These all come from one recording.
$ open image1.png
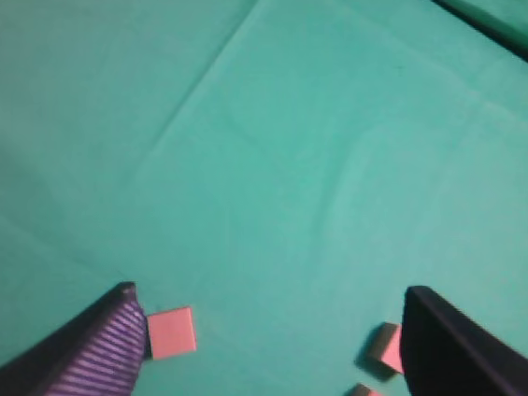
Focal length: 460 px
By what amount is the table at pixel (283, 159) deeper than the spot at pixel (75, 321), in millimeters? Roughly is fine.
About 294 mm further away.
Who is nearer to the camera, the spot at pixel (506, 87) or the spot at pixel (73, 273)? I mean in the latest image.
Going with the spot at pixel (73, 273).
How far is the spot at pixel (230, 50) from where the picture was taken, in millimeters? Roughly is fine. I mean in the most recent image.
Maybe 403 mm.
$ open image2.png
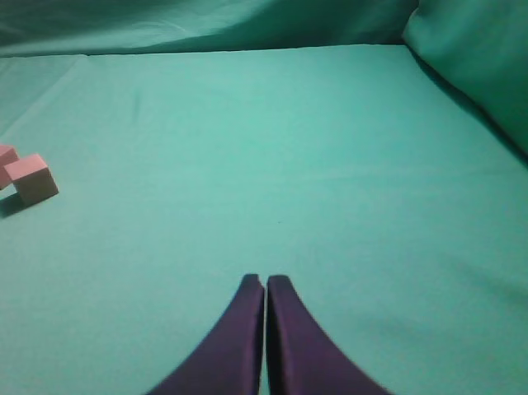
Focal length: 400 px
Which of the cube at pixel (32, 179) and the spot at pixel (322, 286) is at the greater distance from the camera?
The more distant is the cube at pixel (32, 179).
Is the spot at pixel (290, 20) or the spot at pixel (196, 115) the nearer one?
The spot at pixel (196, 115).
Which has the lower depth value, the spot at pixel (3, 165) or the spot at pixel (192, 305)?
The spot at pixel (192, 305), it seems.
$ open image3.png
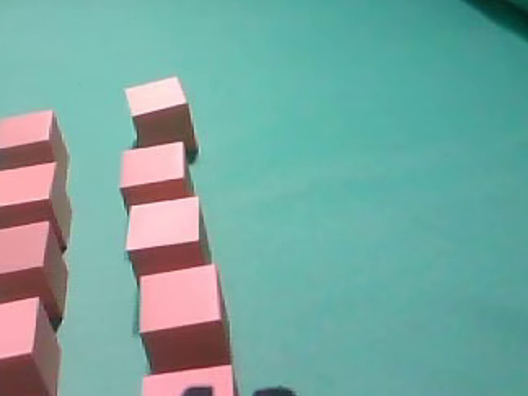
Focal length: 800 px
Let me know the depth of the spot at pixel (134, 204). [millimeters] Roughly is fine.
About 359 mm from the camera.
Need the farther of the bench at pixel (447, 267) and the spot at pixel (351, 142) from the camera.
Farther: the spot at pixel (351, 142)
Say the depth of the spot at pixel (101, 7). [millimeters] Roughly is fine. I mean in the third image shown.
That's 585 mm.
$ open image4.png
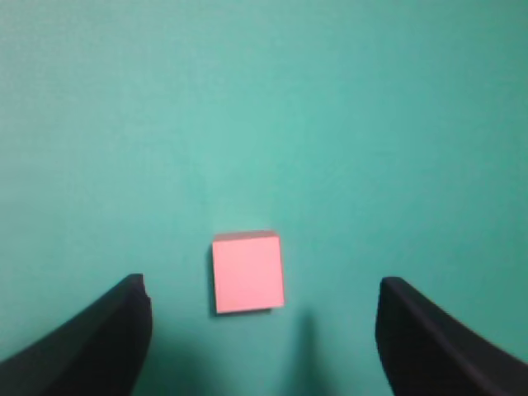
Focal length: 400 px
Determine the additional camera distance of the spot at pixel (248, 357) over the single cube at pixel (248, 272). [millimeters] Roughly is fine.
Estimated 29 mm.
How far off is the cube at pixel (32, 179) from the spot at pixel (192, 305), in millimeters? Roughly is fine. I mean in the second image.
Around 193 mm, point to point.
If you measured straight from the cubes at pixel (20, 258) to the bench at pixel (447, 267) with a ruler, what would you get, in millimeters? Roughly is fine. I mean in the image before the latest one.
171 mm
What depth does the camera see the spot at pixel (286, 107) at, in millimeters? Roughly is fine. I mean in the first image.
Somewhere near 399 mm.
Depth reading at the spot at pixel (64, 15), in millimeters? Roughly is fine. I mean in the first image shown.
The depth is 392 mm.
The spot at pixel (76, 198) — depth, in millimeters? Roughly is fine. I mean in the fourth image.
196 mm, roughly.
